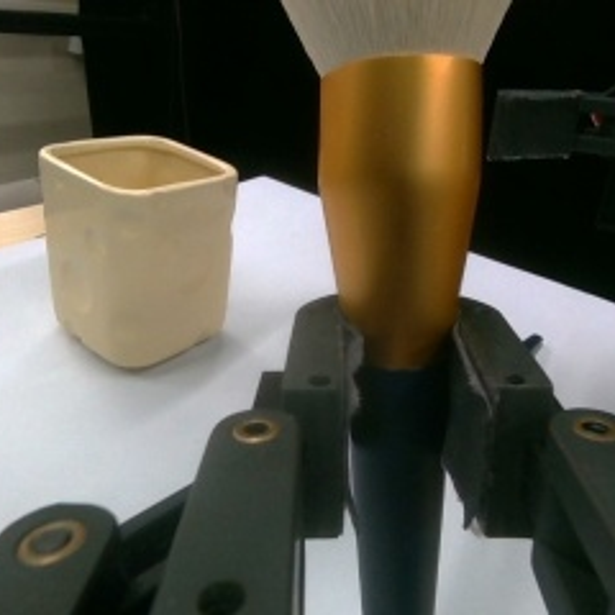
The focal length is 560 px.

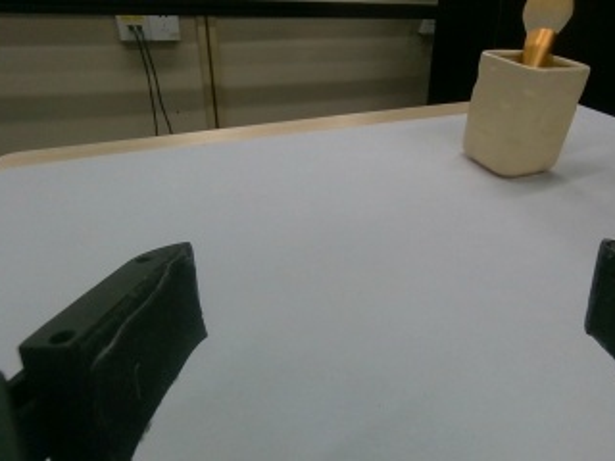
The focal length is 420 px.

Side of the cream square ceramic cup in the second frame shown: right.
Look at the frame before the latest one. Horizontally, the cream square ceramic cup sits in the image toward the left.
